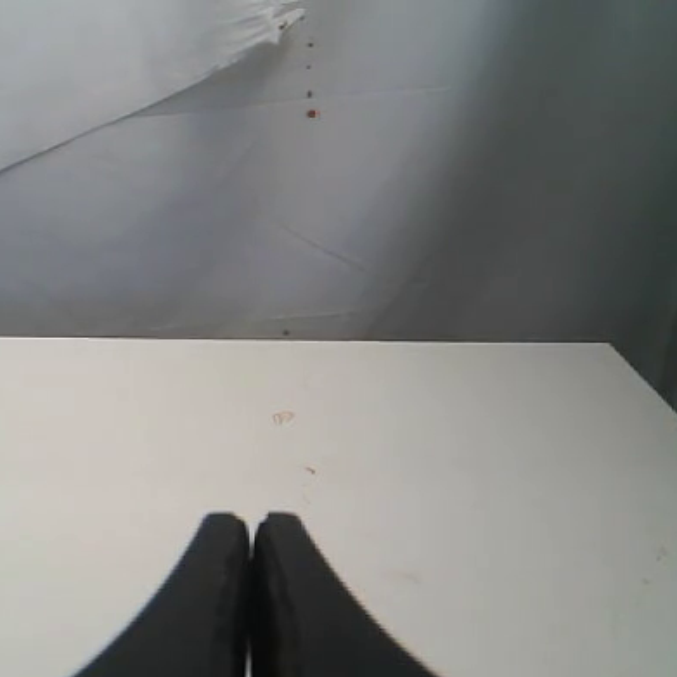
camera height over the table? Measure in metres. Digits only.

0.289

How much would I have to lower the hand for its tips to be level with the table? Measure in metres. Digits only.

0.205

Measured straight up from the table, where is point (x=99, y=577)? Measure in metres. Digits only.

0.000

